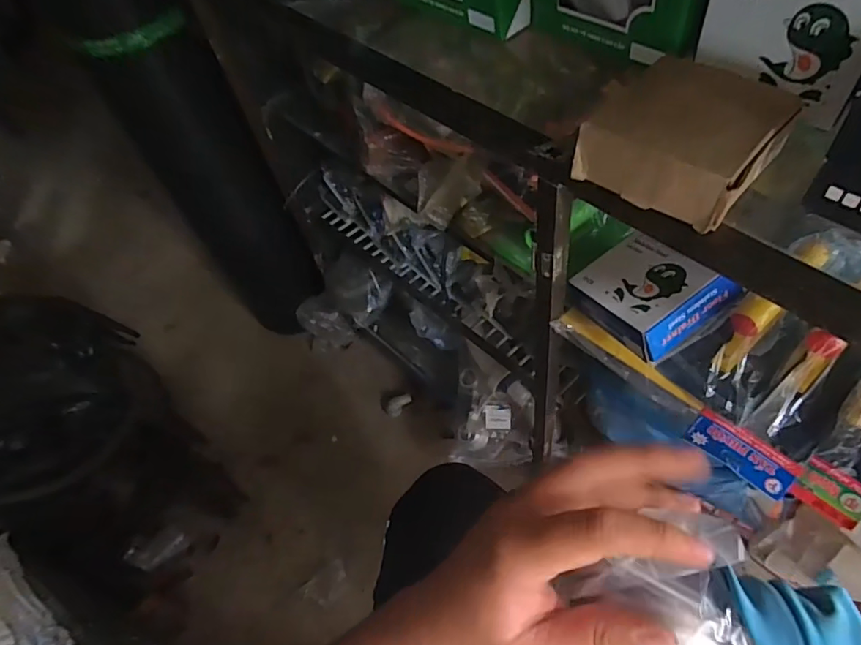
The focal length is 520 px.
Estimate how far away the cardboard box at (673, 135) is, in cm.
41.8
